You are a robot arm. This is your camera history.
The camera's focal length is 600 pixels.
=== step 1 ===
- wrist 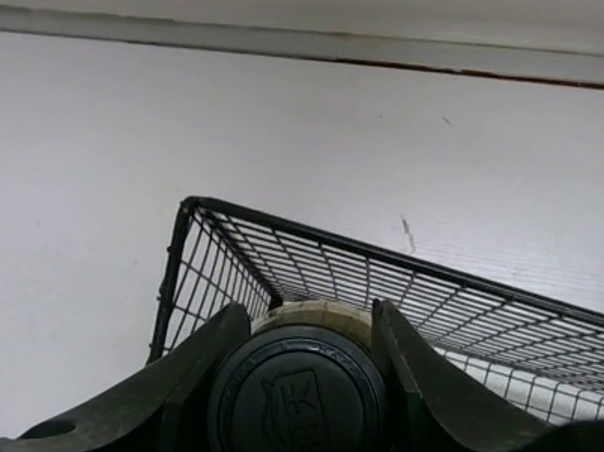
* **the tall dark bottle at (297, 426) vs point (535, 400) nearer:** tall dark bottle at (297, 426)
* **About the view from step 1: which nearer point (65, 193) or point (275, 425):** point (275, 425)
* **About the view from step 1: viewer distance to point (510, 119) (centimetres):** 41.2
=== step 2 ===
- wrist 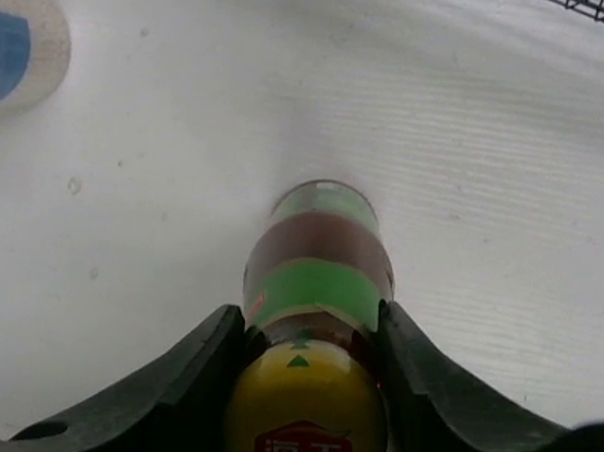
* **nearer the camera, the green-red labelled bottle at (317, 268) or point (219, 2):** green-red labelled bottle at (317, 268)
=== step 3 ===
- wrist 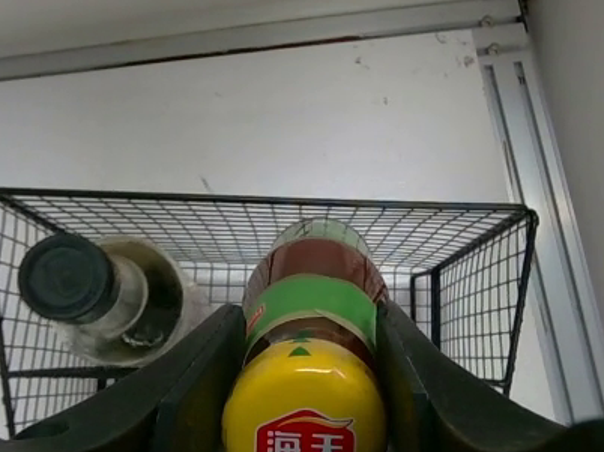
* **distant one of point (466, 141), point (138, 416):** point (466, 141)
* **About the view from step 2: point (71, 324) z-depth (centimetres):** 31.7
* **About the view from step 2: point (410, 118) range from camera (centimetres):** 28.3
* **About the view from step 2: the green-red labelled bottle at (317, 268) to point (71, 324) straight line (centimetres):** 21.0
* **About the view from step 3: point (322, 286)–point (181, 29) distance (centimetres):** 46.8
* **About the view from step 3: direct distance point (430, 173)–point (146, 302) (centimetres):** 32.9
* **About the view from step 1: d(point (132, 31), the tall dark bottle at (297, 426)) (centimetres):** 42.5
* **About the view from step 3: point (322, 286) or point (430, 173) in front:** point (322, 286)
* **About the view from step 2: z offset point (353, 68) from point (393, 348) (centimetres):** 17.1
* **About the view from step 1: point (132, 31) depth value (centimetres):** 45.9
